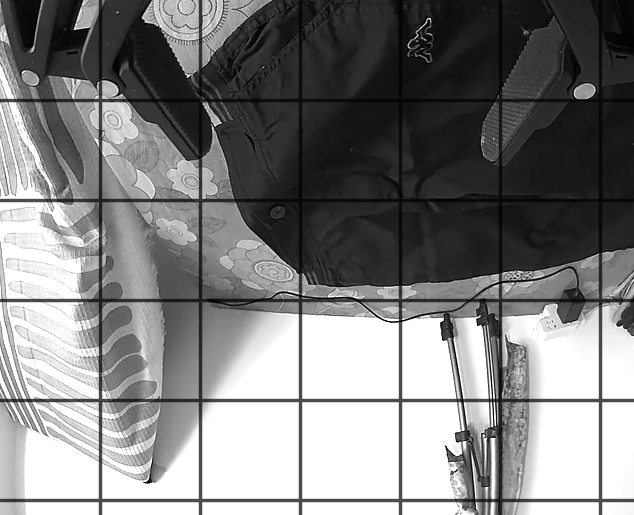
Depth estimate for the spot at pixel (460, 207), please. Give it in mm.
324

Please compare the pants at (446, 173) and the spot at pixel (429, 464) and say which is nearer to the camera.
pants at (446, 173)

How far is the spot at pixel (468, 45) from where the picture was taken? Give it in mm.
189

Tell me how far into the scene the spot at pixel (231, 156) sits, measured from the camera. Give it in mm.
303

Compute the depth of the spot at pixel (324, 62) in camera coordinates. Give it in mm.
208

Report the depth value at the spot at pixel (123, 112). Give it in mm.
278

